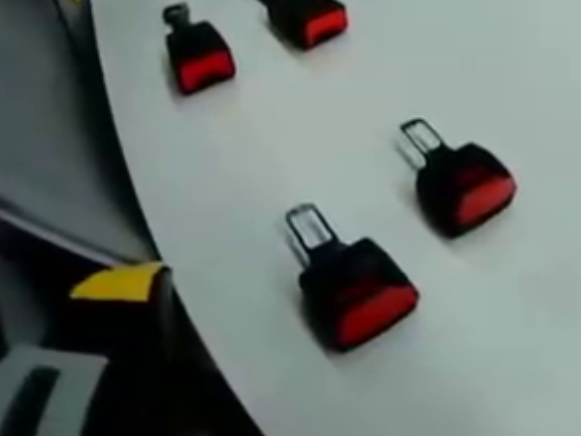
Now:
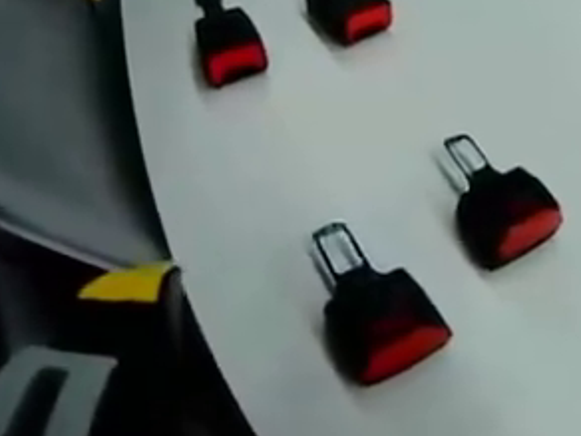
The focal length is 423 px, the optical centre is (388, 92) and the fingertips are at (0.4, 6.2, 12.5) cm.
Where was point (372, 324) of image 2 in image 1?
[343, 291]
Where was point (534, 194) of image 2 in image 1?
[487, 166]
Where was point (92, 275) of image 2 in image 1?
[84, 273]
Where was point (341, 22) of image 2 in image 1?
[300, 29]
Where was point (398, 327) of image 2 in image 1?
[368, 291]
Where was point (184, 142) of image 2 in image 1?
[162, 145]
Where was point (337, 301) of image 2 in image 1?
[310, 273]
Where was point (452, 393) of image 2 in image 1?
[425, 353]
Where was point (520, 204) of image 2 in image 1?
[474, 175]
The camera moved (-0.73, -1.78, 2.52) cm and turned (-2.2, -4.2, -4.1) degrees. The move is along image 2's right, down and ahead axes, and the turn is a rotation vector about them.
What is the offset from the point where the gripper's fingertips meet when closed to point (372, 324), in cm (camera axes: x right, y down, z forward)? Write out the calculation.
Same point in image 1: (343, 291)
Lens distortion: too large to triangulate
Depth ~ 17.0 cm
Right of the camera ~ -0.8 cm
Down from the camera ~ 10.4 cm
Offset = (right, down, depth) - fingertips = (-0.8, 10.4, 17.0) - (0.4, 6.2, 12.5) = (-1.2, 4.2, 4.5) cm
Between the fingers? no
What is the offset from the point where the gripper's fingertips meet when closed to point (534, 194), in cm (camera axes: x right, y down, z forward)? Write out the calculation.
Same point in image 1: (487, 166)
Lens distortion: too large to triangulate
Depth ~ 22.4 cm
Right of the camera ~ 8.2 cm
Down from the camera ~ 5.7 cm
Offset = (right, down, depth) - fingertips = (8.2, 5.7, 22.4) - (0.4, 6.2, 12.5) = (7.8, -0.5, 9.9) cm
Between the fingers? no
